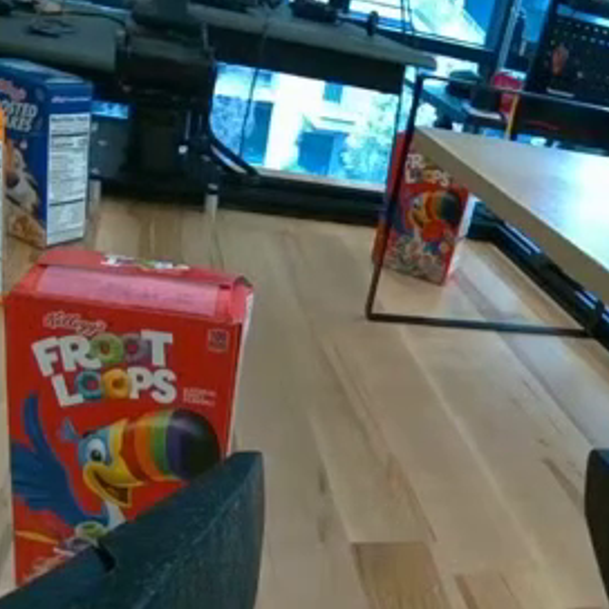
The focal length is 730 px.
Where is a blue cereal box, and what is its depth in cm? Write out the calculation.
Position in the image: (45, 97)
Opposite edges: (33, 63), (33, 242)
Apparent size = 242 - 63 = 179 px
True size ≈ 12.8 cm
Distance from the camera = focal length · true size / apparent size = 730 · 12.8 / 179 = 52.2 cm
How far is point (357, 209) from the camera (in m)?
0.78
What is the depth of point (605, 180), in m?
0.46
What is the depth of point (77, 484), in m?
0.25
